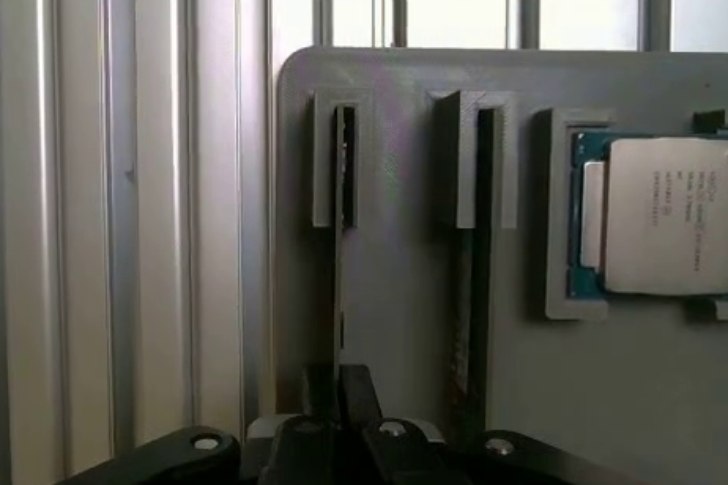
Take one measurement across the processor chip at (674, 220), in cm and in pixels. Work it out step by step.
Real size ≈ 4.2 cm
Edge pixels: (672, 295), (677, 138)
Size in pixels = √((677 − 672)² + (295 − 138)²) = 157 px
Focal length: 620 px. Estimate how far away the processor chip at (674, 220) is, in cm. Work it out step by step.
Distance = focal length × real size / size in pixels = 620 × 4.2 / 157 = 16.6 cm
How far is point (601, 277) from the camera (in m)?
0.168
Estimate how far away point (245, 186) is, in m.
0.186
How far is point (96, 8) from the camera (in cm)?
18.3
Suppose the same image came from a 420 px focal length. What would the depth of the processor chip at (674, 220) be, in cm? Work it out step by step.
Distance = focal length × real size / size in pixels = 420 × 4.2 / 157 = 11.2 cm
